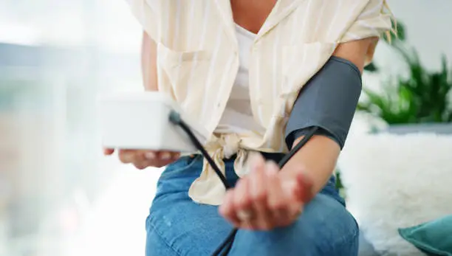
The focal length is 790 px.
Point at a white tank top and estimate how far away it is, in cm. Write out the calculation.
Location: (240, 93)
Edge pixels: (237, 133), (245, 29)
Span in pixels = sqrt((245 - 237)^2 + (133 - 29)^2) = 104 px
Physical span: about 18.3 cm
Depth = focal length * physical span / span in pixels = 790 * 18.3 / 104 = 139.0 cm
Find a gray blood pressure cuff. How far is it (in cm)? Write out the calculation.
Location: (326, 102)
Edge pixels: (291, 147), (354, 64)
Span in pixels = sqrt((354 - 291)^2 + (147 - 64)^2) = 104 px
Physical span: about 16.4 cm
Depth = focal length * physical span / span in pixels = 790 * 16.4 / 104 = 124.6 cm
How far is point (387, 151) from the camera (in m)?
2.054
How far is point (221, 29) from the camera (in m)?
1.379
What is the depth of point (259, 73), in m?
1.358
